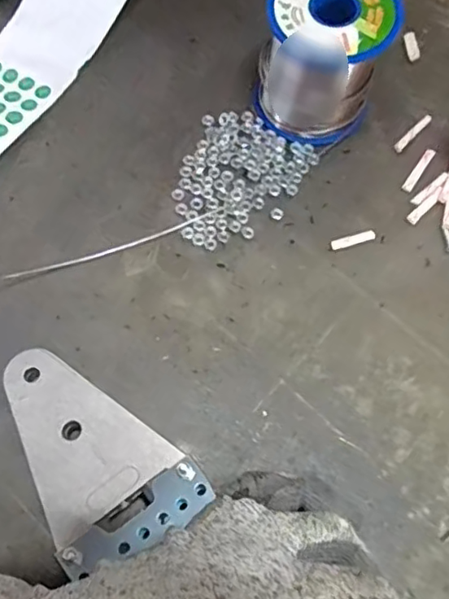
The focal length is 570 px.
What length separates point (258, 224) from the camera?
0.324 m

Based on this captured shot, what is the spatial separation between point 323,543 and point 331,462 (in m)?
0.094

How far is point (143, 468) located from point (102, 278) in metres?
0.110

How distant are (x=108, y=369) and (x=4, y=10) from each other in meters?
0.248

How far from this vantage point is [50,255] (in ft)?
1.013

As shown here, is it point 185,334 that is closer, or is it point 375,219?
point 185,334

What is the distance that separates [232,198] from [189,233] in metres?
0.032

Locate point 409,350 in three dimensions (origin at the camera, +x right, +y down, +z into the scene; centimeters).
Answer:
(9.4, 2.7, 30.0)

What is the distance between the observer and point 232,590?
0.501 feet

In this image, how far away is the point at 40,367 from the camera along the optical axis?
0.272 metres

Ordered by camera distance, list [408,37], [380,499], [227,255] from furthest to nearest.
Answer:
[408,37] → [227,255] → [380,499]

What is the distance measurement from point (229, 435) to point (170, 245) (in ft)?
0.356

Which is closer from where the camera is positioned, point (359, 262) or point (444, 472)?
point (444, 472)

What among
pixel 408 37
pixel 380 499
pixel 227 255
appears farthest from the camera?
pixel 408 37

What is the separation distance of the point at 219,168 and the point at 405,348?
142 mm

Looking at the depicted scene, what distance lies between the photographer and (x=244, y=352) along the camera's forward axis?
0.295 metres

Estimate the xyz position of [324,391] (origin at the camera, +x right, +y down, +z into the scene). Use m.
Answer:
(0.050, 0.046, 0.289)

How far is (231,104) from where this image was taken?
0.357 meters

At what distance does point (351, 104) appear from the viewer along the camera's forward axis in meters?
0.341

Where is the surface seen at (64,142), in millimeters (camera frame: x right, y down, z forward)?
(-93, -91, 337)

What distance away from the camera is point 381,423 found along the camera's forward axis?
28.5 centimetres

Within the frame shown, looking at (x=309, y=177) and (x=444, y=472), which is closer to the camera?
(x=444, y=472)

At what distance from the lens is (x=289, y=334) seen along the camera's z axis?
0.983 feet
